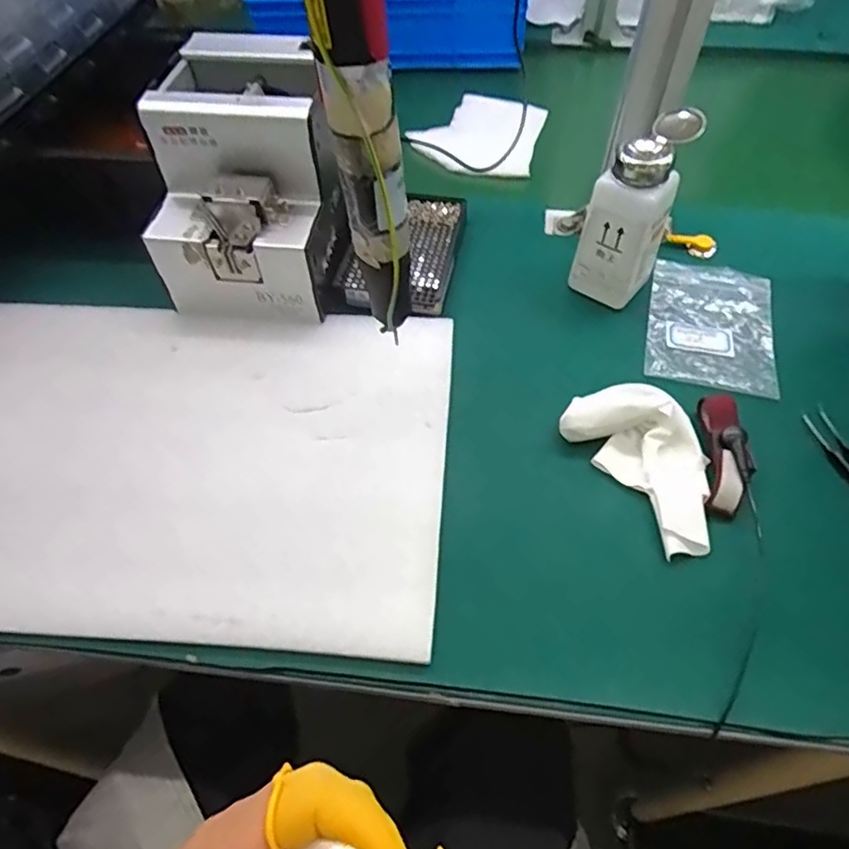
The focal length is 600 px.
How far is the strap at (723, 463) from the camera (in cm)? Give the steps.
Endpoints: (718, 393), (731, 519)
True size: about 8.4 cm
Size in pixels = sqrt((731 - 718)^2 + (519 - 393)^2) = 127 px
Distance from the camera = focal length * true size / size in pixels = 600 * 8.4 / 127 = 39.7 cm
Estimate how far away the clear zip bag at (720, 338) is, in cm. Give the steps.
Endpoints: (713, 266), (713, 388)
True size: about 9.7 cm
Size in pixels = 388 - 266 = 122 px
Distance from the camera = focal length * true size / size in pixels = 600 * 9.7 / 122 = 47.7 cm
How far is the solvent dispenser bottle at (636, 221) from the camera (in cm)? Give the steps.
Endpoints: (688, 107), (611, 309)
True size: about 16.6 cm
Size in pixels = sqrt((688 - 611)^2 + (309 - 107)^2) = 216 px
Distance from the camera = focal length * true size / size in pixels = 600 * 16.6 / 216 = 46.1 cm
